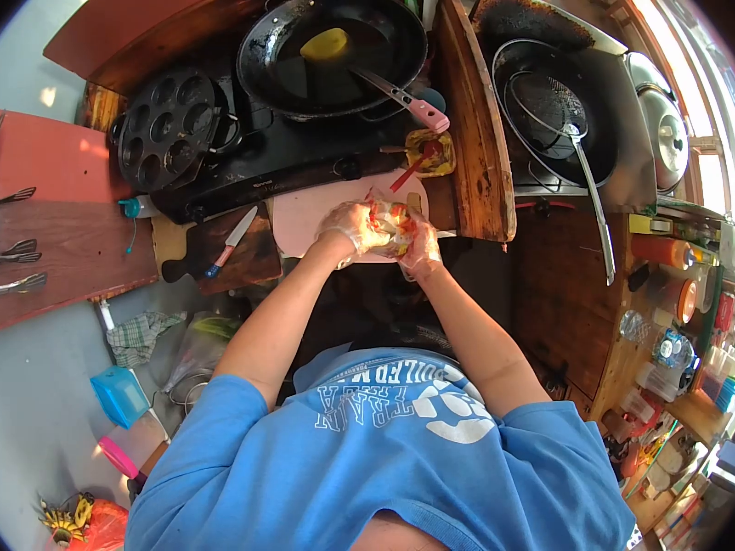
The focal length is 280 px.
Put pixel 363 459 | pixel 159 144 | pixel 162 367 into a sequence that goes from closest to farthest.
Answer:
pixel 363 459
pixel 159 144
pixel 162 367

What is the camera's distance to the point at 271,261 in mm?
609

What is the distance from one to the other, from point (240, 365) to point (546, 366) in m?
1.13

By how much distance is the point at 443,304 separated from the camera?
0.47m

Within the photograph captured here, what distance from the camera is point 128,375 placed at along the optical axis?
1.551ft

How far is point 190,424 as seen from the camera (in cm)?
22.4

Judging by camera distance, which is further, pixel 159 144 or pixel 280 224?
pixel 280 224

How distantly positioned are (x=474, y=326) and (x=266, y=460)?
34.7 cm

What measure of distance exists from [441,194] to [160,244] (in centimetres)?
72.7

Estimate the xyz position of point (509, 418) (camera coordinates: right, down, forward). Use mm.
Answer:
(170, 167, 273)

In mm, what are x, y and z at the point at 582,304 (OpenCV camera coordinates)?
(724, 89, 744)

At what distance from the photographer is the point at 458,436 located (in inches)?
8.92

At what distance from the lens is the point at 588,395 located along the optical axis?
66.8 cm

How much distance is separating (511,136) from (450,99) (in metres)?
0.17

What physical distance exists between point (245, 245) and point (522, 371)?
610 millimetres

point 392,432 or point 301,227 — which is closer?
point 392,432

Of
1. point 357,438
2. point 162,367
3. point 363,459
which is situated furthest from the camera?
point 162,367

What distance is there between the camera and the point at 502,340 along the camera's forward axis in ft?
1.28

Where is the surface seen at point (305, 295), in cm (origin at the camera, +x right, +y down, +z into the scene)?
(-8.9, 2.9, 40.4)

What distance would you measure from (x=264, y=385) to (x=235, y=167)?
0.44 metres

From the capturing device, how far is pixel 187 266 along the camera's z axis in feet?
2.01

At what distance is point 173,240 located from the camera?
604 millimetres

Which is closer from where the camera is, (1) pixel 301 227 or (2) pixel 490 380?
(2) pixel 490 380
